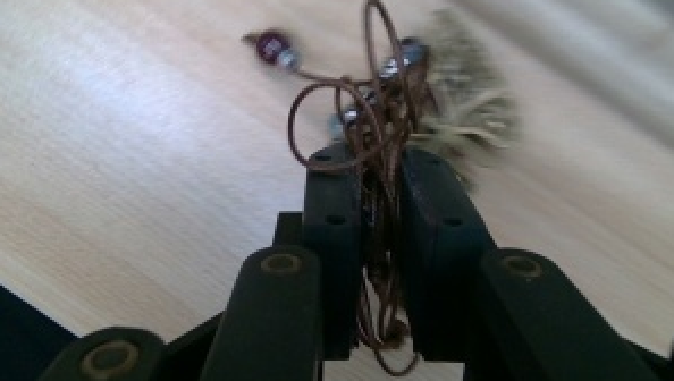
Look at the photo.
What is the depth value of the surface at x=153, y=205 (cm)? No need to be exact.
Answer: 15
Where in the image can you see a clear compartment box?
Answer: No clear compartment box visible
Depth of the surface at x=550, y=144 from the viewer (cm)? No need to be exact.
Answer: 13
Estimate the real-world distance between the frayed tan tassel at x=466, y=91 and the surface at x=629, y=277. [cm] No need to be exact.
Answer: 7
